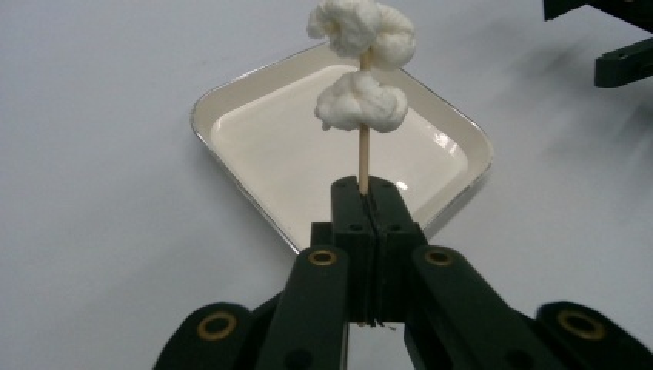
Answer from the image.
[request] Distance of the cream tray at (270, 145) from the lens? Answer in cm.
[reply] 21.3 centimetres
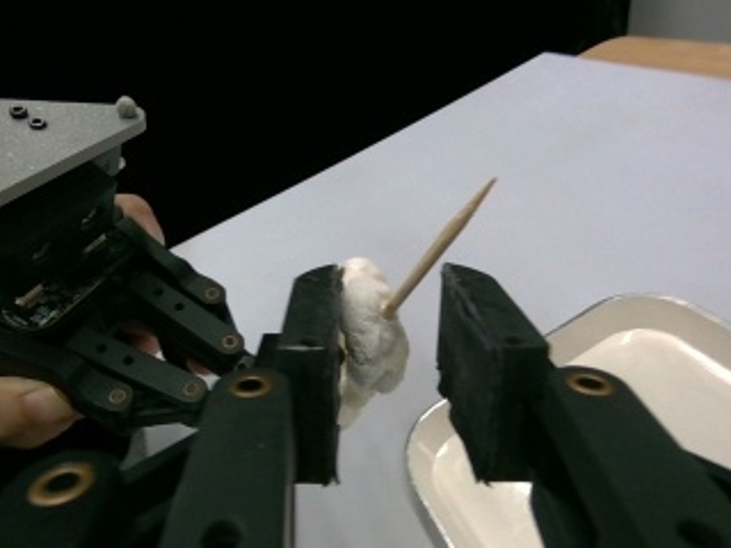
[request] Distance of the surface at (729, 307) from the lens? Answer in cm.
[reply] 24.2 centimetres
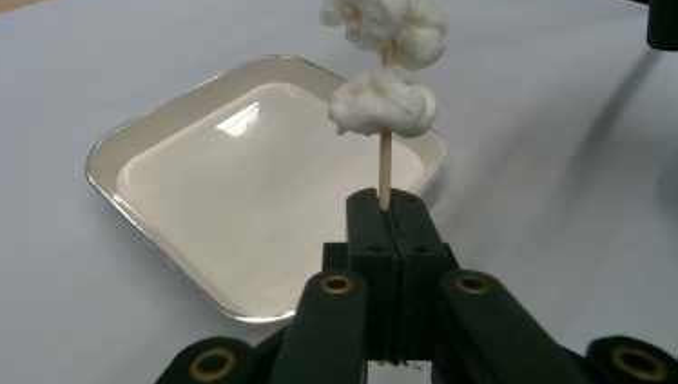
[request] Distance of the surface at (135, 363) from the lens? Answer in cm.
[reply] 15.5 centimetres
